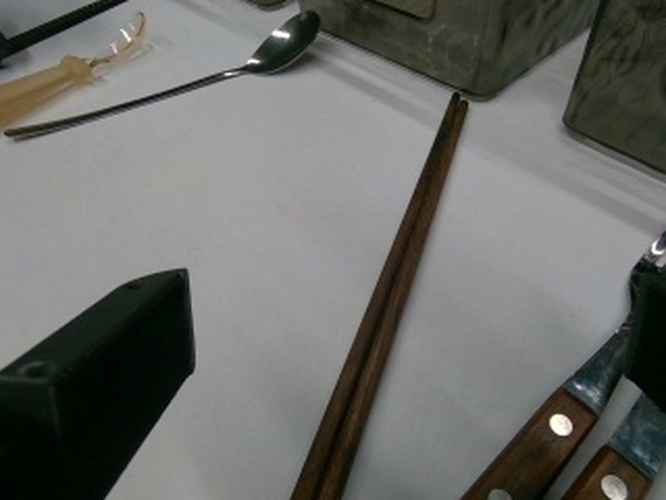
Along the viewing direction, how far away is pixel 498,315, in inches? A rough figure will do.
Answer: Approx. 6 in
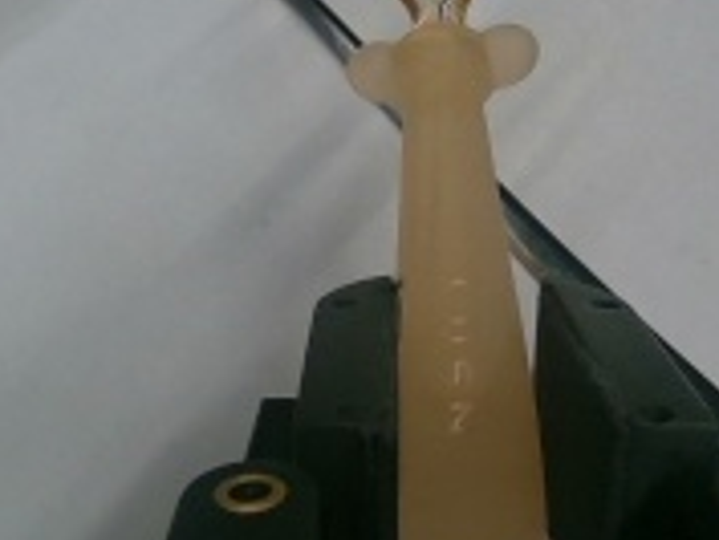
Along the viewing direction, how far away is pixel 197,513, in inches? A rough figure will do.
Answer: Approx. 3 in
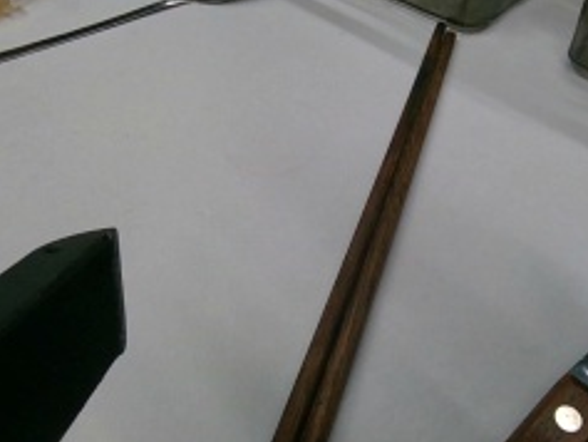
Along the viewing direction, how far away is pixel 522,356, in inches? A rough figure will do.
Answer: Approx. 5 in
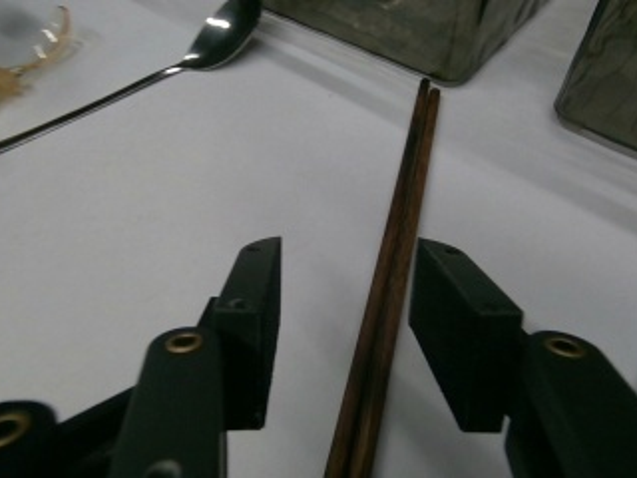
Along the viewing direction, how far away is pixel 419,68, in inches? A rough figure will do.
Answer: Approx. 8 in
